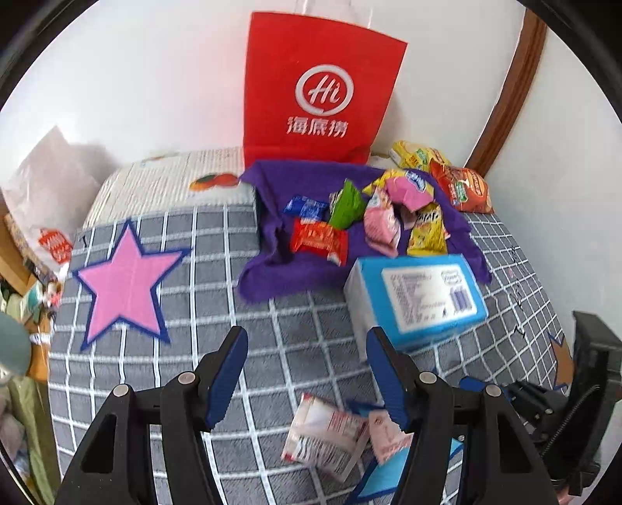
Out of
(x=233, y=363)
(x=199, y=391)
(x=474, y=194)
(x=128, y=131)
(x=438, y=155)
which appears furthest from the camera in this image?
(x=438, y=155)

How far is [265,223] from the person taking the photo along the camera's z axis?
27.7cm

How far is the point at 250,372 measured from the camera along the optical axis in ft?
0.664

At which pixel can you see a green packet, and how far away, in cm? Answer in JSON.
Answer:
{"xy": [346, 204], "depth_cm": 28.8}

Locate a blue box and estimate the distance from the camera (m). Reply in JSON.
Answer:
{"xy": [420, 299], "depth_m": 0.209}

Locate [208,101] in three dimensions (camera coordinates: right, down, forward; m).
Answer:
(-0.177, -0.304, 0.327)

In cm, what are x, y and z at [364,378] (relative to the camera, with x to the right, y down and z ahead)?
(5.8, 10.8, 21.4)

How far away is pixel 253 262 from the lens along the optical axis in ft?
0.737

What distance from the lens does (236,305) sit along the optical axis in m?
0.238

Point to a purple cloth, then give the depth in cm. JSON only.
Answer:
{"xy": [268, 268], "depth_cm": 22.6}

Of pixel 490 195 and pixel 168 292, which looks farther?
pixel 490 195

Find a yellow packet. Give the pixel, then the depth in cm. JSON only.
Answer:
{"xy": [428, 231], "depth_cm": 30.3}

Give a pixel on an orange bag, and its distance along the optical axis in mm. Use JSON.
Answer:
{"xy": [463, 187], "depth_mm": 393}

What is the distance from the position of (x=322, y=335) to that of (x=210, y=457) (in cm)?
16.5

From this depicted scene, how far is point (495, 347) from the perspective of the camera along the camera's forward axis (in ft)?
0.828

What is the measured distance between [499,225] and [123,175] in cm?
83.1

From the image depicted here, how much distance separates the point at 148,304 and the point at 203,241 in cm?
10.3

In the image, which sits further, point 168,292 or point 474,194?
point 474,194

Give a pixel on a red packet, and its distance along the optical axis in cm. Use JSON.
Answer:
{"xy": [319, 241], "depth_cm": 27.2}

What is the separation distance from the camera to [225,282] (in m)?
0.250

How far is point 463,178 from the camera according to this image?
39.4 centimetres

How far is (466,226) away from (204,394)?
41.5 cm

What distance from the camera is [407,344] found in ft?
0.658
